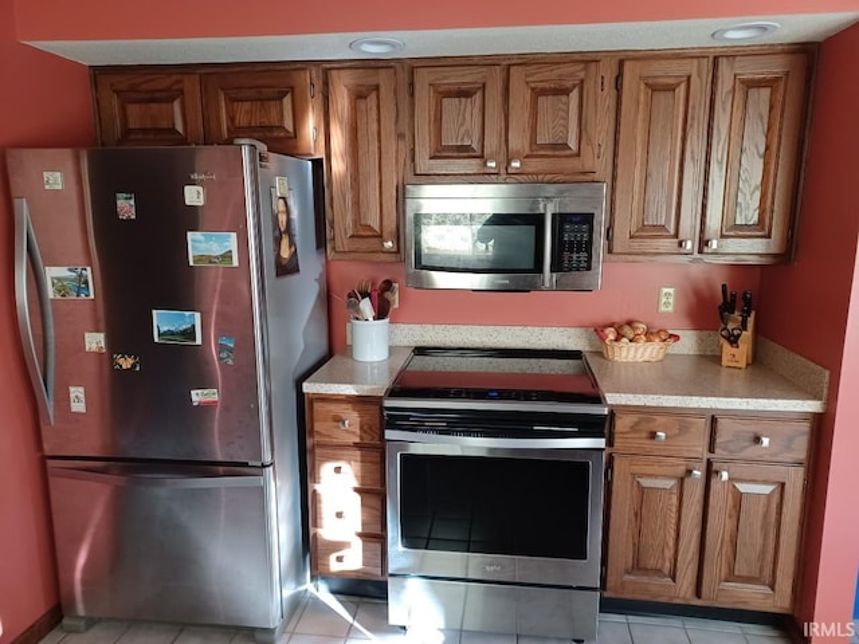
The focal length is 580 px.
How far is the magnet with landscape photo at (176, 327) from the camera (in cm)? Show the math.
Endpoints: (152, 327), (201, 327)
Real size ≈ 15.8 cm
Apparent size = 201 - 152 = 49 px
Depth = focal length * real size / apparent size = 580 * 15.8 / 49 = 187.0 cm
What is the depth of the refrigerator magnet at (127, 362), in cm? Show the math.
Endpoints: (111, 361), (139, 362)
Real size ≈ 9.3 cm
Apparent size = sqrt((139 - 111)^2 + (362 - 361)^2) = 28 px
Depth = focal length * real size / apparent size = 580 * 9.3 / 28 = 192.6 cm
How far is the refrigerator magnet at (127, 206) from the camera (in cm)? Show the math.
Endpoints: (126, 192), (126, 220)
Real size ≈ 8.6 cm
Apparent size = 220 - 192 = 28 px
Depth = focal length * real size / apparent size = 580 * 8.6 / 28 = 178.1 cm
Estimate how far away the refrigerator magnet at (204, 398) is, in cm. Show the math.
Endpoints: (190, 397), (218, 396)
Real size ≈ 9.3 cm
Apparent size = sqrt((218 - 190)^2 + (397 - 396)^2) = 28 px
Depth = focal length * real size / apparent size = 580 * 9.3 / 28 = 192.6 cm
